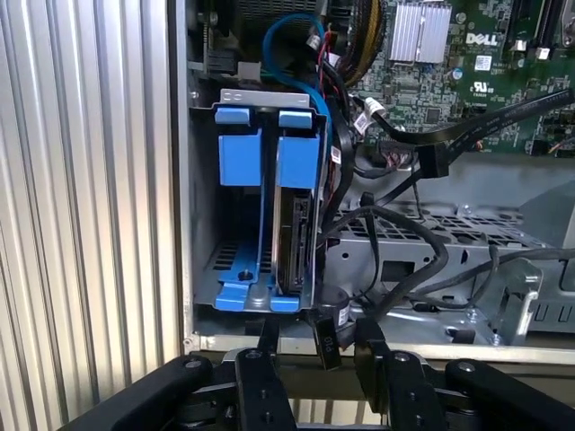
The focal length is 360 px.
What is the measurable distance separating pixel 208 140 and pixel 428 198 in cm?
22.7

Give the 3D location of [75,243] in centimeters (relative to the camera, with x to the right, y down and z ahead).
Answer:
(-21.6, 2.5, 35.8)

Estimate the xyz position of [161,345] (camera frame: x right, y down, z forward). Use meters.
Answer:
(-0.141, 0.140, 0.391)

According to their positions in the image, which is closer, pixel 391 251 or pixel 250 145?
pixel 250 145

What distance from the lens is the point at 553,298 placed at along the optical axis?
26.9 cm

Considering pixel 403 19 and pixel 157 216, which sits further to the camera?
pixel 157 216

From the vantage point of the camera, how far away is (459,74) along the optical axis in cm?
29.4

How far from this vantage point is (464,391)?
103 mm

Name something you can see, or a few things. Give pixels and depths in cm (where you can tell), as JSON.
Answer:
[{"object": "green board", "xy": [485, 54], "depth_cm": 29.4}, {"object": "disk", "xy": [294, 241], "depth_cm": 20.2}, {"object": "small black plug", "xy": [328, 339]}]

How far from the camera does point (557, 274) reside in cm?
26.5

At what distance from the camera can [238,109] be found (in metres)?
0.175

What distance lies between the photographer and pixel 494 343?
22.1 centimetres

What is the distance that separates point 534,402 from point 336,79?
19.6 cm

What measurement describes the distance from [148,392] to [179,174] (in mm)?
109

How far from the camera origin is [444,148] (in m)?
0.145

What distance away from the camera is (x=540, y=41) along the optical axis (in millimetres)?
277

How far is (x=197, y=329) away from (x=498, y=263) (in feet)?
0.599
